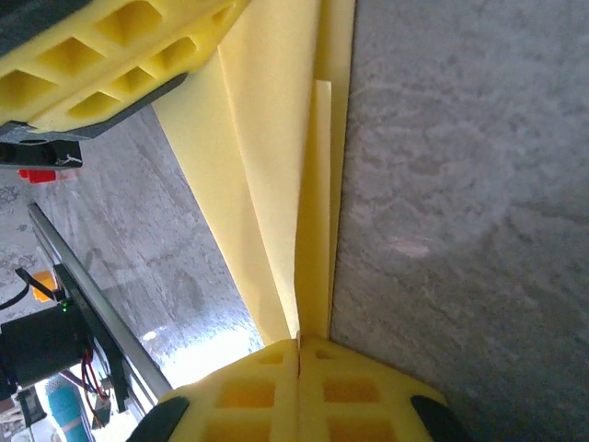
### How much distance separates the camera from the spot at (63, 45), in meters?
0.064 m

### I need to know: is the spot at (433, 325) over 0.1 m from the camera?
no

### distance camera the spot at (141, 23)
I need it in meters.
0.065 m

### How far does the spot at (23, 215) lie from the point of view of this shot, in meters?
0.559 m

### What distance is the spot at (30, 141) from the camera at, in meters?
0.086 m

